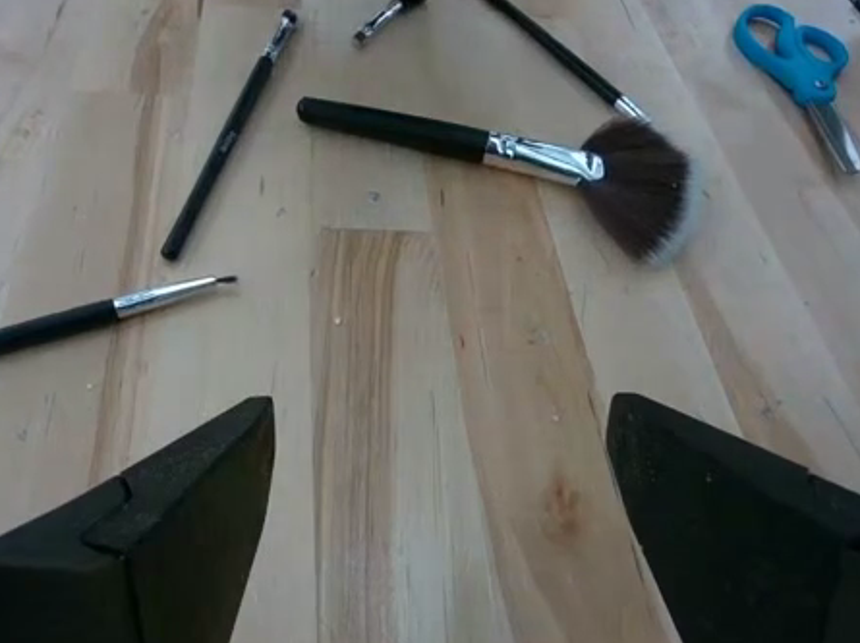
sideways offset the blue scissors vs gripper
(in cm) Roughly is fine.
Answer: 19 cm right
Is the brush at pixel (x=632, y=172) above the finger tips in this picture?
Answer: yes
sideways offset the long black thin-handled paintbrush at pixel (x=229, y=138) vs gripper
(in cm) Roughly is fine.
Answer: 7 cm left
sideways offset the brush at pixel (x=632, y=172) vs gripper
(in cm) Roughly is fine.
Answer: 8 cm right
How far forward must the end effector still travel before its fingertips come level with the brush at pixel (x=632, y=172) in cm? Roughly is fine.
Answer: approx. 13 cm
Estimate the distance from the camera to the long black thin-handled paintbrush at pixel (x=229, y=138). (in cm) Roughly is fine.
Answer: approx. 22 cm
